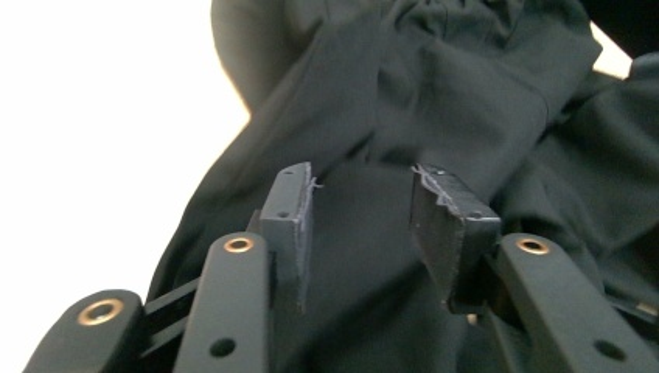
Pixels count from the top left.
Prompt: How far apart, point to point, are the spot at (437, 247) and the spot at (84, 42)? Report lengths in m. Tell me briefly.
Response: The estimated distance from the spot at (84, 42) to the spot at (437, 247) is 0.223 metres.

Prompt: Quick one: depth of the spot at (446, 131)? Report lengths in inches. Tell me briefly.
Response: The spot at (446, 131) has a depth from the camera of 9.2 inches.

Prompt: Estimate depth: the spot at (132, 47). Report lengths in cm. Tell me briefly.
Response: Seen from the camera, the spot at (132, 47) lies at a depth of 20.1 centimetres.

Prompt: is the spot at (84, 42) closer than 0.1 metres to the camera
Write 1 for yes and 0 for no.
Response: 0

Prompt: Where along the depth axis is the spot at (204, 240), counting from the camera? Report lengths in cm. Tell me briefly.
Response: From the viewpoint of this photo, the spot at (204, 240) is 17.0 centimetres away.

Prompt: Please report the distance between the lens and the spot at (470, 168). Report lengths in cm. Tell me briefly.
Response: The spot at (470, 168) is at a depth of 21.8 centimetres.

